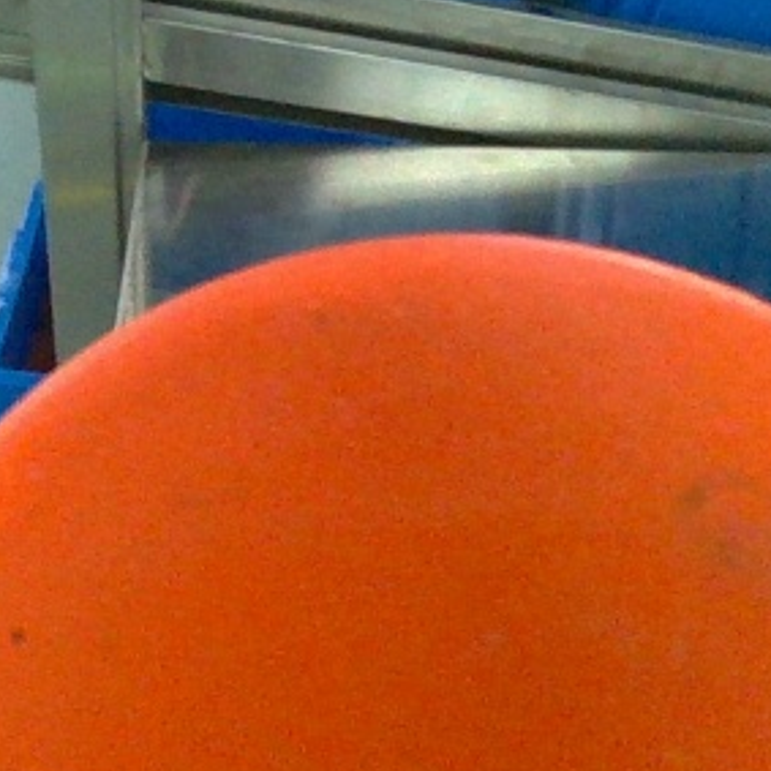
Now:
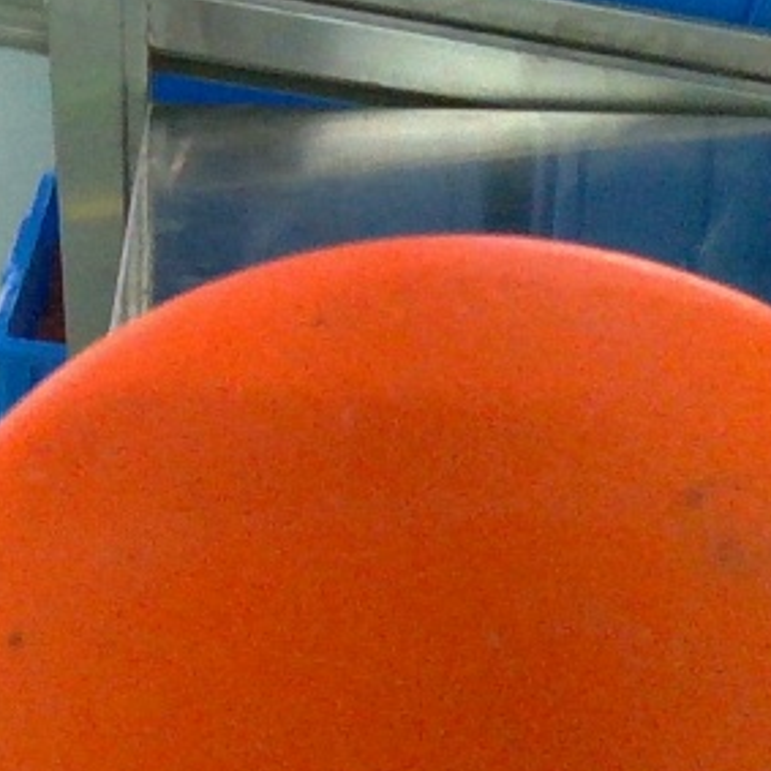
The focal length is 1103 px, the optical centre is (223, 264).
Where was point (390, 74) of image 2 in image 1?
[408, 109]
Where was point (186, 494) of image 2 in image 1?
moved
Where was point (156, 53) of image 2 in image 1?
[153, 85]
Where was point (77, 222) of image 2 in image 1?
[69, 263]
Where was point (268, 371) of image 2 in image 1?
moved
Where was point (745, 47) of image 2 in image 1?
out of view
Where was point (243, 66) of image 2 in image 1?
[247, 98]
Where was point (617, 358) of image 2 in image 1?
on the gripper
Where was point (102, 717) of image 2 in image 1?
moved
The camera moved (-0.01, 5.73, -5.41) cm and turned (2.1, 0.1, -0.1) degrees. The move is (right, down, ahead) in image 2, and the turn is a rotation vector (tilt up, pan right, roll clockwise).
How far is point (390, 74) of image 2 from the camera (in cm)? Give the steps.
In image 1: (408, 109)
Lens distortion: small
With the camera's turn undone = (408, 109) rotated by (-2.1, -0.1, 0.1) degrees = (405, 150)
Shift in y = 150 - 74 = 76 px
Pixels from centre = 150 - 264 = -114 px
Depth = (focal length * move down - pixels from centre * move ahead) / shift = (1103 * 5.73 - (-114) * (-5.41)) / 76 = (6320.19 - 616.74) / 76 = 5703.45 / 76 = 75.0 cm
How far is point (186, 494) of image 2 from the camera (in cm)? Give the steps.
In image 1: it moved, so can't triangulate
Depth by eye: about 7.2 cm
